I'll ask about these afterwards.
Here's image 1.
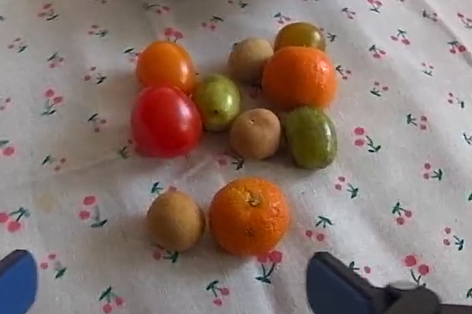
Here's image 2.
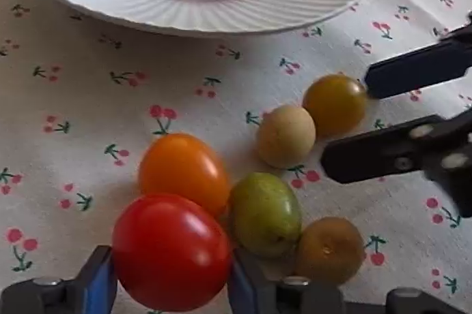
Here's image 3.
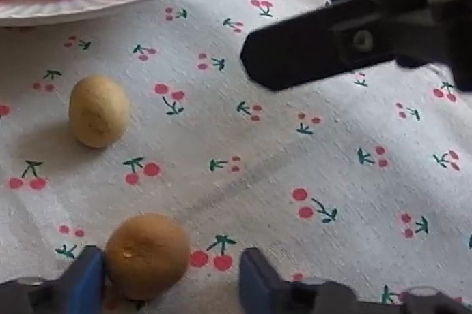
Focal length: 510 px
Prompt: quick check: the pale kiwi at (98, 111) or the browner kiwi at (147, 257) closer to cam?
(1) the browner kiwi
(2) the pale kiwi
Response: 1

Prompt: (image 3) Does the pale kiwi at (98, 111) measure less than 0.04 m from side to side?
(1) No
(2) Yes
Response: 2

